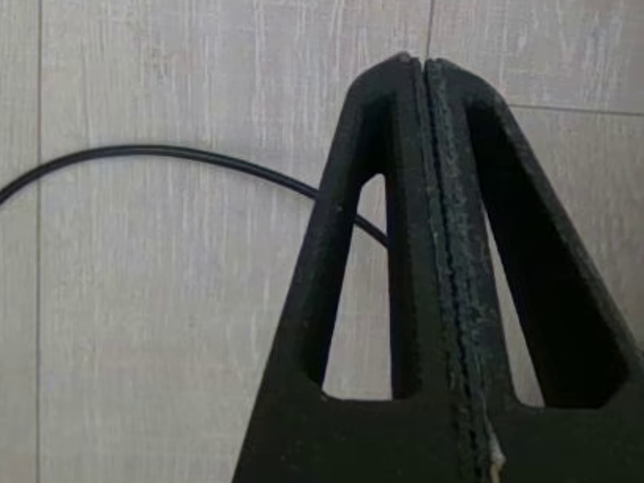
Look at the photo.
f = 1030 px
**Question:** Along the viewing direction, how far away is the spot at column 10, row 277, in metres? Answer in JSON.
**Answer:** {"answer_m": 0.605}

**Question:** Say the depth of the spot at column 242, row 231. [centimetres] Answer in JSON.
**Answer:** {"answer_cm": 58.7}

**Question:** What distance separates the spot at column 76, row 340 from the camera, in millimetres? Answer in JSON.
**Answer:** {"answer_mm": 619}

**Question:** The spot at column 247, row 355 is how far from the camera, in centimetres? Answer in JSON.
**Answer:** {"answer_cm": 61.7}

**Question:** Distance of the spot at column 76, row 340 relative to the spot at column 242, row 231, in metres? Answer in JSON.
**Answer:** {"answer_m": 0.123}

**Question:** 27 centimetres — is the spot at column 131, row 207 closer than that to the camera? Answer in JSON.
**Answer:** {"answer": false}

